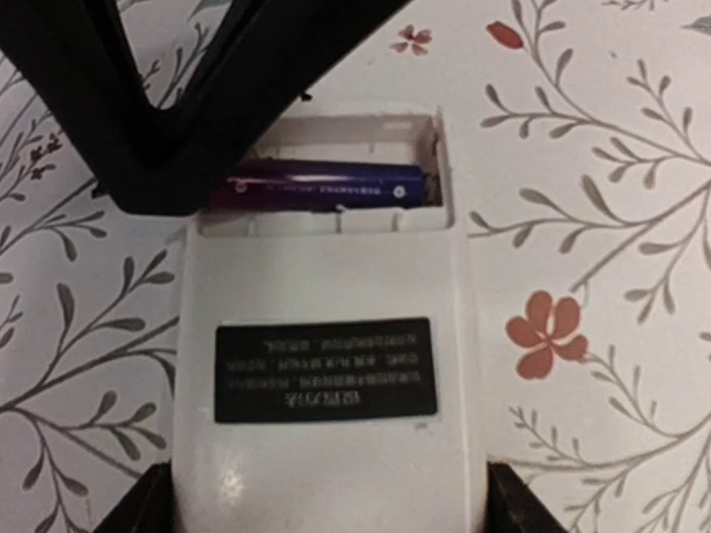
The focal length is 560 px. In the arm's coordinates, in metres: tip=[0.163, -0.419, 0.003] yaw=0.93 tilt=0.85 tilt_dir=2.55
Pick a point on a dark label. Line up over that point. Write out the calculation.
Dark label: at (348, 369)
Spot straight below the gripper: (328, 492)
Gap right in the image ≈ 0.004 m
Gap up in the image ≈ 0.022 m
Image right, in the arm's axes = (cos(yaw), sin(yaw)) = (cos(0.93), sin(0.93)) = (0.598, 0.802)
Image up, in the arm's axes = (-sin(yaw), cos(yaw)) = (-0.802, 0.598)
Move = gap right · image right + gap up · image up = 0.004 · (0.598, 0.802) + 0.022 · (-0.802, 0.598) = (-0.015, 0.016) m
Goal = tip + move = (0.163, -0.419) + (-0.015, 0.016) = (0.148, -0.403) m
Length of the move = √((-0.015)² + 0.016²) = 0.022 m
Lined up before moving (within 0.02 m)? 0.022 ≥ 0.02, so no
